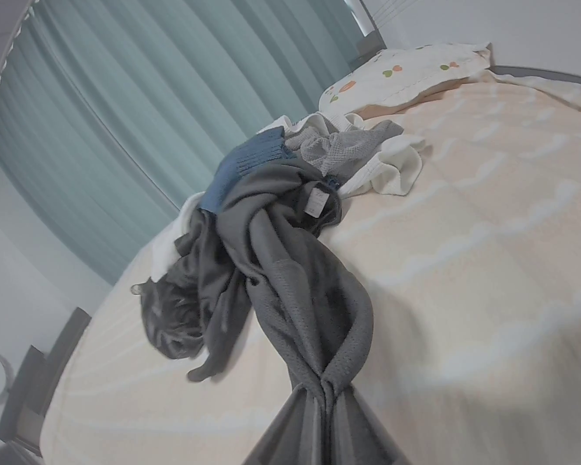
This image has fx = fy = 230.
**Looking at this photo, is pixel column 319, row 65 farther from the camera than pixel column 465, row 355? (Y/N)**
Y

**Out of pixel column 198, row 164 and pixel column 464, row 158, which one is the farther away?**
pixel column 198, row 164

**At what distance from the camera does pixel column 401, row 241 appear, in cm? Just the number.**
17.4

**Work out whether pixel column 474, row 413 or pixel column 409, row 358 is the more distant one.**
pixel column 409, row 358

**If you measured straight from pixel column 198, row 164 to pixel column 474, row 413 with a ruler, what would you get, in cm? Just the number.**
177.0

